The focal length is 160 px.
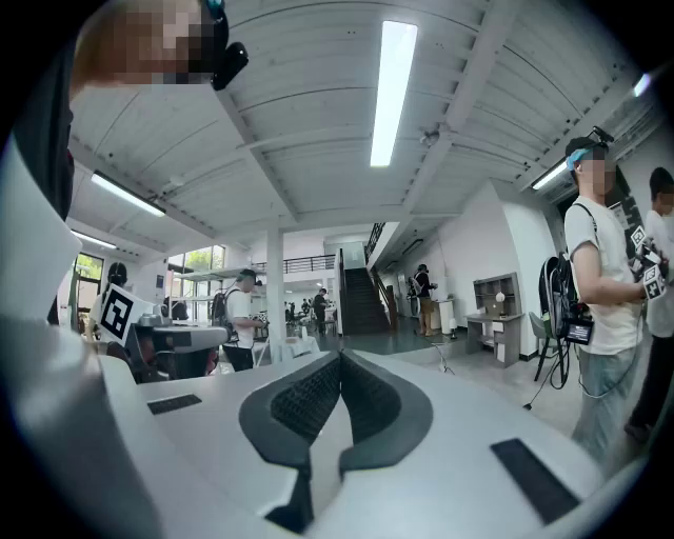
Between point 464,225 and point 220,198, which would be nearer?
point 220,198

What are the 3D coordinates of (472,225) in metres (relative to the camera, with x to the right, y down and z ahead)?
(2.859, -0.941, 2.732)

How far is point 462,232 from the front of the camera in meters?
3.06

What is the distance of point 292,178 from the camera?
7.156 ft

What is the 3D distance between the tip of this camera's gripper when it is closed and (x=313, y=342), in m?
2.72

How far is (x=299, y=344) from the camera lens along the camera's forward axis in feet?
7.59

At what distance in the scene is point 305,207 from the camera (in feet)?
9.76

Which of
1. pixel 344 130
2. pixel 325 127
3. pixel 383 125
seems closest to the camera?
pixel 383 125

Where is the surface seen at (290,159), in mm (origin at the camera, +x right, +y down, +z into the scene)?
(-640, -1483, 1835)

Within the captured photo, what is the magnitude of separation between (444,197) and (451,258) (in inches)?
64.83

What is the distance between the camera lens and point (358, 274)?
593.0cm

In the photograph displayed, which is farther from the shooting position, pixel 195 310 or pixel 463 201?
pixel 195 310

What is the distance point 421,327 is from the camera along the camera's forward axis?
147.25 inches

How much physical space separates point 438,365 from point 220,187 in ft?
15.76

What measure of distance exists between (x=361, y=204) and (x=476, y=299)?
10.005 feet

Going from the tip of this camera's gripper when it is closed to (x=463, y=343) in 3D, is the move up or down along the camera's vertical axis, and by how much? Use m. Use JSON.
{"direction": "down", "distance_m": 1.413}

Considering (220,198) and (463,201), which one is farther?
(463,201)

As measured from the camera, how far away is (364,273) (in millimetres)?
5930

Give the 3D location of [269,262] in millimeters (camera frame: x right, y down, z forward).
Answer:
(-1349, -143, 2970)

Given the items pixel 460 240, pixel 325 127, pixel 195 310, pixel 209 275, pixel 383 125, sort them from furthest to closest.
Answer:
pixel 195 310 > pixel 460 240 > pixel 209 275 > pixel 325 127 > pixel 383 125

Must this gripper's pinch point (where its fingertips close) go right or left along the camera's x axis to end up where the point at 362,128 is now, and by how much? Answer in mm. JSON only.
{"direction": "right", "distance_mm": 296}

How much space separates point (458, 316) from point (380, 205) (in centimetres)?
332.2

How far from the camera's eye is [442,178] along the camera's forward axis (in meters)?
2.27

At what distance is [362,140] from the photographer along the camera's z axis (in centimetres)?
164.5

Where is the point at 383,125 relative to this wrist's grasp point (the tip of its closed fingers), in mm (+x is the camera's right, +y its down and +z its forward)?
(397, -1279, 942)

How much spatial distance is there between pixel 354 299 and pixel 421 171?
4.44 meters

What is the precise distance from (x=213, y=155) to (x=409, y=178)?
114.87 inches
